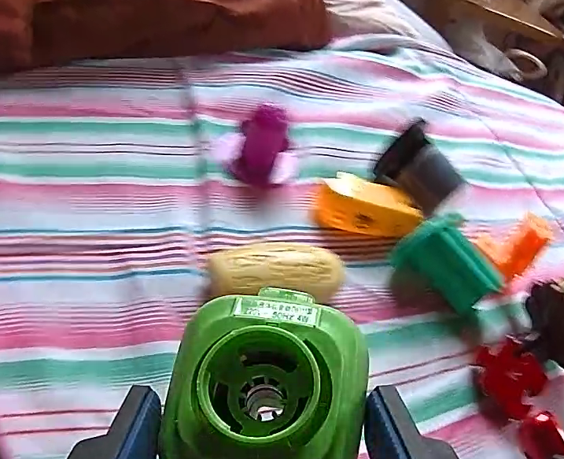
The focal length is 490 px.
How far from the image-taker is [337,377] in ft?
0.35

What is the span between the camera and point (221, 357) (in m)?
0.11

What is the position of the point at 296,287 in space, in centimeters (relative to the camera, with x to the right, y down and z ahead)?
(0.7, 2.8, 23.3)

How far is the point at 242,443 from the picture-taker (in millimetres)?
96

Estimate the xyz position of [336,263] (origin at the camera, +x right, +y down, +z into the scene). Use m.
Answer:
(0.029, 0.018, 0.254)

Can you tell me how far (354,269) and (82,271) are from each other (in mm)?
155

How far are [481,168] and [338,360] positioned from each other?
37.0 centimetres

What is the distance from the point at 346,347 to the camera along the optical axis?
11.4 cm

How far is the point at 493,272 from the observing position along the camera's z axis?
0.896 feet

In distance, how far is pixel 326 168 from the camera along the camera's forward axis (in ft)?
1.14

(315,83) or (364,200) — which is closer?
(364,200)

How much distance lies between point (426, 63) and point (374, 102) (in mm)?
164

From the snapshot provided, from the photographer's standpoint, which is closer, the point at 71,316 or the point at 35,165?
the point at 71,316

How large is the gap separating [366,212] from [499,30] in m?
0.99

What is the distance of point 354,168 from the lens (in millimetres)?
362

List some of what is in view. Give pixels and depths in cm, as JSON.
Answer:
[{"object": "striped bed", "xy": [52, 203], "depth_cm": 24.9}]

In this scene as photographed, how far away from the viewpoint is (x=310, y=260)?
0.24 meters
